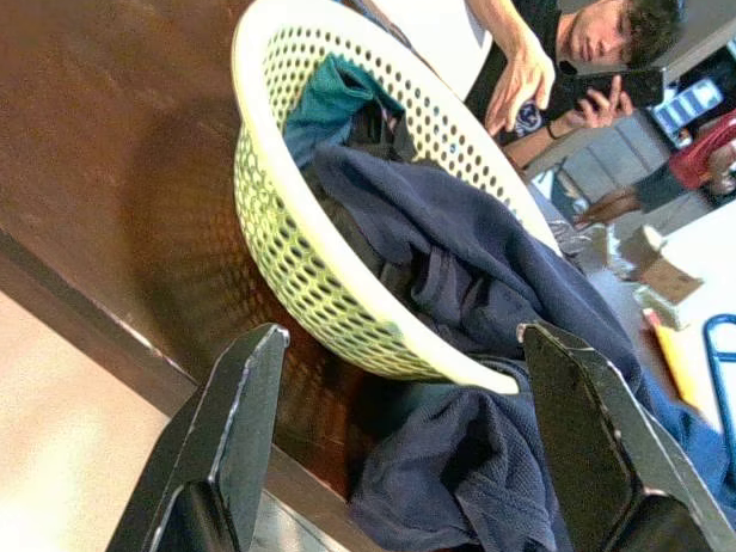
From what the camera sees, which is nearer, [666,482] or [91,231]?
[666,482]

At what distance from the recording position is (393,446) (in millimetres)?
215

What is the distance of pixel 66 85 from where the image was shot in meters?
0.250

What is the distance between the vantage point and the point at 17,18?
0.250m

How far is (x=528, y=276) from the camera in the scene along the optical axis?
319 millimetres

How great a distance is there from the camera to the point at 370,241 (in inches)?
12.55

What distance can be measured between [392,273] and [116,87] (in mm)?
195

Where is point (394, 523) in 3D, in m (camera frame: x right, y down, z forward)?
(0.012, 0.114, 0.221)

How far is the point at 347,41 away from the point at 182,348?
28.3 cm

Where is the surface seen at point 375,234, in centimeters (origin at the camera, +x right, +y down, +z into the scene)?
(0.5, -2.7, 32.2)

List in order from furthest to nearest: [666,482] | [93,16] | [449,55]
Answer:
[449,55] → [93,16] → [666,482]

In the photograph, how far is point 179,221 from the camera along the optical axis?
0.849 ft

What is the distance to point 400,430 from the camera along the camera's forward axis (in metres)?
0.219

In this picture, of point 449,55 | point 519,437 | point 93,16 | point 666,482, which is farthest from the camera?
point 449,55

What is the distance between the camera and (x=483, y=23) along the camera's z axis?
2.963 ft

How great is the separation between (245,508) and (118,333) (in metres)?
0.161

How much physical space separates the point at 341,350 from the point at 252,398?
0.173 meters

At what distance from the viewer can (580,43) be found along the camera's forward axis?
1.116 meters

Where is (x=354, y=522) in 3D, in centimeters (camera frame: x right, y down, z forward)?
(-0.7, 12.3, 24.1)

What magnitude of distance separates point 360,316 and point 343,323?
0.058ft

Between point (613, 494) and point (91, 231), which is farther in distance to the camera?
point (91, 231)

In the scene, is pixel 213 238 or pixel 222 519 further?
pixel 213 238

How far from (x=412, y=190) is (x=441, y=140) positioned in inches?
5.12
